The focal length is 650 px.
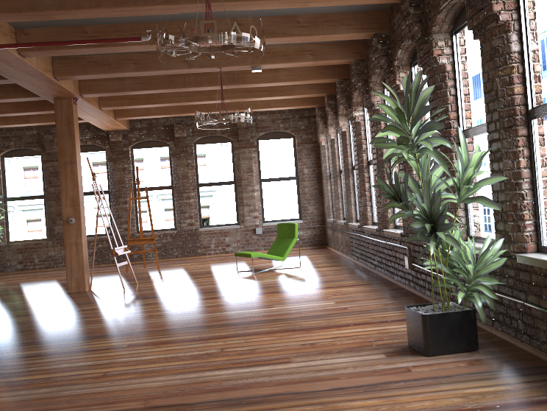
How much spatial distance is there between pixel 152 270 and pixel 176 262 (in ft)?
4.85

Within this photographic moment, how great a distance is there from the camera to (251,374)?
4.66m

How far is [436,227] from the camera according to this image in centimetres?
464

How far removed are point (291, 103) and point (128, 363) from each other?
356 inches

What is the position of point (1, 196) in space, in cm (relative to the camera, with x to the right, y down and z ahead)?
(-601, -21, 1463)

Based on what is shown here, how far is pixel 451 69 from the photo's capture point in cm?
616

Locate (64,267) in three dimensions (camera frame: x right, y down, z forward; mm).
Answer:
(-4803, 1407, 15214)

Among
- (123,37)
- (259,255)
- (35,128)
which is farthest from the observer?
(35,128)

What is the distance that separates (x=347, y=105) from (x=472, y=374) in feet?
23.3

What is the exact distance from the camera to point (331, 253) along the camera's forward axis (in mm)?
13868

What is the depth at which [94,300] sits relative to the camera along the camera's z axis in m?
9.39

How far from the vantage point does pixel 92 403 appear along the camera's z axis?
4.30 m

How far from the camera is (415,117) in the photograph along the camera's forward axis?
470 centimetres

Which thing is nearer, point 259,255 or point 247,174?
point 259,255

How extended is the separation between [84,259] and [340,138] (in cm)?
507

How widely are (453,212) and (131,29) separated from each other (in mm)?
4202

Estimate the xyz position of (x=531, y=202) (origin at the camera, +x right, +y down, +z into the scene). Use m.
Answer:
(1.89, -0.02, 4.71)

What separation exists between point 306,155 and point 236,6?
9286 millimetres

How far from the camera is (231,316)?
711 cm

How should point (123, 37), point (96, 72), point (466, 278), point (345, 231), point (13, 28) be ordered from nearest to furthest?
point (466, 278)
point (123, 37)
point (13, 28)
point (96, 72)
point (345, 231)

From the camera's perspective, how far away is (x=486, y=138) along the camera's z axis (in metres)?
5.55

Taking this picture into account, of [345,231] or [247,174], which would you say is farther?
[247,174]

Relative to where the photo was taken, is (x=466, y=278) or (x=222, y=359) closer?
(x=466, y=278)
